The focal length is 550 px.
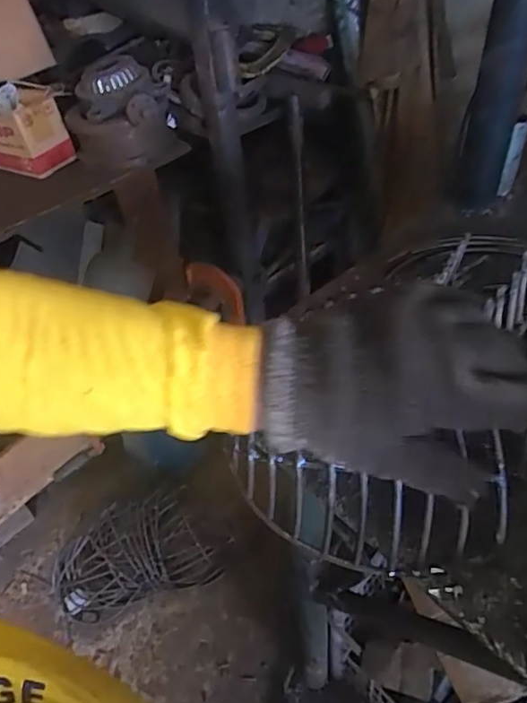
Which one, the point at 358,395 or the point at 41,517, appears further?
the point at 41,517

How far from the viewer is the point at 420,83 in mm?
1158

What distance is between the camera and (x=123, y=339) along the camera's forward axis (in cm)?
31.8

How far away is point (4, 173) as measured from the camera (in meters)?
1.342

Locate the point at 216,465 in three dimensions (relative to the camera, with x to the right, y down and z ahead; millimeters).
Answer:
(-115, 275, 1363)

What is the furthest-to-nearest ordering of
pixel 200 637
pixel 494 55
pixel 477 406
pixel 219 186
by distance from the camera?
pixel 219 186 → pixel 200 637 → pixel 494 55 → pixel 477 406

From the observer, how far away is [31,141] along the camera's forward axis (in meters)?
1.120

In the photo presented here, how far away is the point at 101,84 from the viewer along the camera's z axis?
3.566ft

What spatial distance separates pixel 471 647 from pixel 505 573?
20.3 cm

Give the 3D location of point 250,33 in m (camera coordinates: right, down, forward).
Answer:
(-0.033, -0.811, 1.357)

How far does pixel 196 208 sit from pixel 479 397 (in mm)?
1268

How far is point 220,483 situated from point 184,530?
13.2 centimetres

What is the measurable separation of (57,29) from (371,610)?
1.791 metres

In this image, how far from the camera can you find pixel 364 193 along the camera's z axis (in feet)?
4.463

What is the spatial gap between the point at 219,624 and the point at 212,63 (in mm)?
1169

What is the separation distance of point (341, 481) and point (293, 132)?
98.5 centimetres

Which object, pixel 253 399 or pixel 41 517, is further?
pixel 41 517

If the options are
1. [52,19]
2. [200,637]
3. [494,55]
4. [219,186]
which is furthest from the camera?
[52,19]

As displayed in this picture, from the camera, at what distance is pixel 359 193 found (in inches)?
53.71

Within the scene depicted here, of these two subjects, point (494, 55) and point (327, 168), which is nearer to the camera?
point (494, 55)

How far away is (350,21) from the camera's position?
110.4 cm

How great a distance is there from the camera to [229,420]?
1.084 feet

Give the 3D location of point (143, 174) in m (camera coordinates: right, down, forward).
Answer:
(-0.259, -0.382, 1.163)
